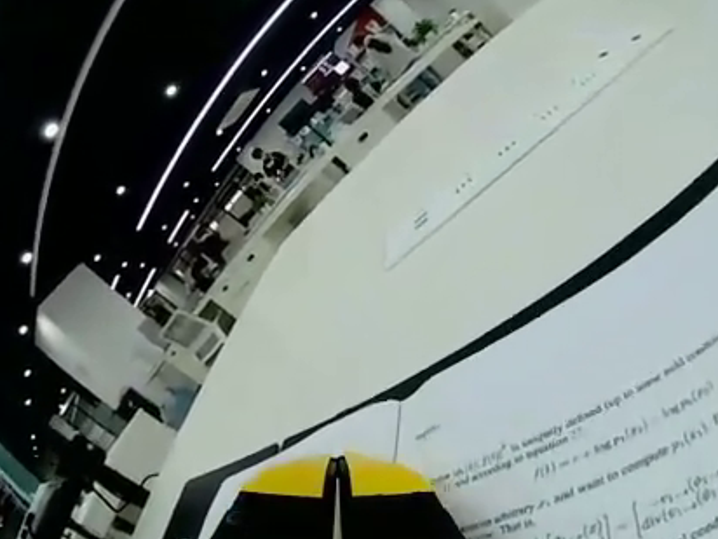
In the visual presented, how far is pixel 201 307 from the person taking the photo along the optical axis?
2992mm

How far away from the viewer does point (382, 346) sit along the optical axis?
0.671 ft

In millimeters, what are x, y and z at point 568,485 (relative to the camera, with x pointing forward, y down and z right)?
(66, 50, 51)

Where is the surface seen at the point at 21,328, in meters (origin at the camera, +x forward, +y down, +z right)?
(3.271, 0.677, -4.396)

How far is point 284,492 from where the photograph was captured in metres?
0.08

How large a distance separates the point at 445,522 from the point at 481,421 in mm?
43

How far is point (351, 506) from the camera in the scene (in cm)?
7.4

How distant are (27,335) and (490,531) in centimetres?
562.1

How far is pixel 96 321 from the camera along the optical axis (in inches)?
143.95

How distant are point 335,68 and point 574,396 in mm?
5173

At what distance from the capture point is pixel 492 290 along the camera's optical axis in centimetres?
15.9

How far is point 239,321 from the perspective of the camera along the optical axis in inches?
27.27

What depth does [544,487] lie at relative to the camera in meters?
0.07

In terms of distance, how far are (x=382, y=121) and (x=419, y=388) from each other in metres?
2.07

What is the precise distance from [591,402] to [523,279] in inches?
2.95

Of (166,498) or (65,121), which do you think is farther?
(65,121)

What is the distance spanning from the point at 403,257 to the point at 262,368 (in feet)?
0.63

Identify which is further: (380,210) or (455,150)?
(380,210)

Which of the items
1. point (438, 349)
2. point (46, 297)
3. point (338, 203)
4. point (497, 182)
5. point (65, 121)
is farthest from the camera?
point (46, 297)

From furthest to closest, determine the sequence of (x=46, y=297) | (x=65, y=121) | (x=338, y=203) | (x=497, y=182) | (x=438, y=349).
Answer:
(x=46, y=297) > (x=65, y=121) > (x=338, y=203) > (x=497, y=182) > (x=438, y=349)

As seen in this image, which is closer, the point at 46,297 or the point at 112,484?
the point at 112,484

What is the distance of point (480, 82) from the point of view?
0.46 metres

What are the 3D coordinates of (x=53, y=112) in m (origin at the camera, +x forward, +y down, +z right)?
(2.043, -1.375, -2.455)
